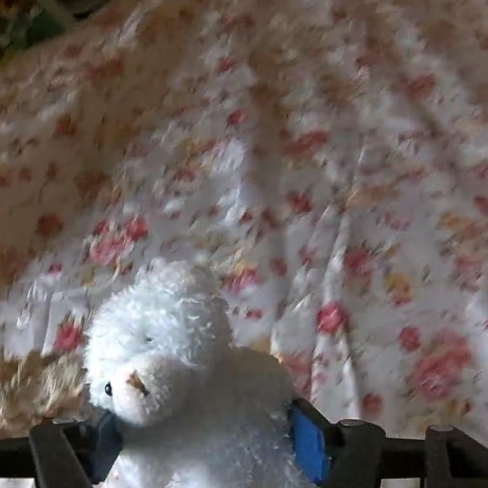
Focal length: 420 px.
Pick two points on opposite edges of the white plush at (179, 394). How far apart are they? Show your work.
Real span ≈ 6.0 cm
Opposite edges: (93, 403), (291, 383)
Apparent span = √((291 − 93)² + (403 − 383)²) = 199 px
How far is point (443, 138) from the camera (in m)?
0.343
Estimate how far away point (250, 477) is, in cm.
11.3
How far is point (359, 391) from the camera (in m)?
0.220
